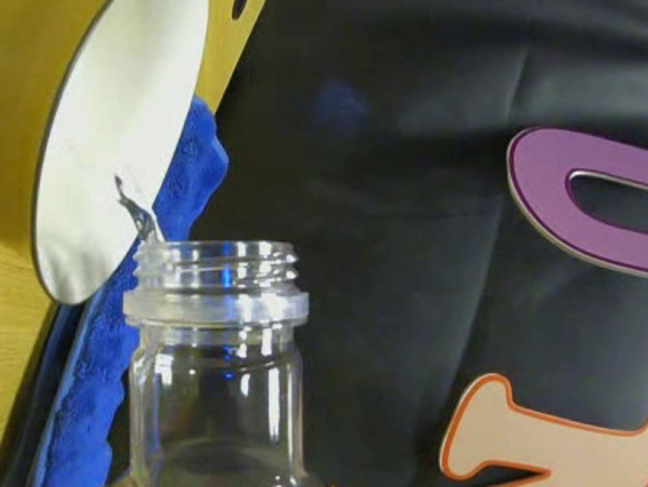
The picture puts the spot at <346, 125> at a depth of 0.570 m.
Measured point to point, the spot at <279, 188> and the spot at <346, 125> are 0.112 m apart.
The straight-line distance between the spot at <544, 64> and the spot at <567, 468> is 0.524 m.
Seen from the camera, the spot at <279, 188> lies at a depth of 0.576 m.
The distance between the lens and the spot at <503, 367> is 0.549 m.
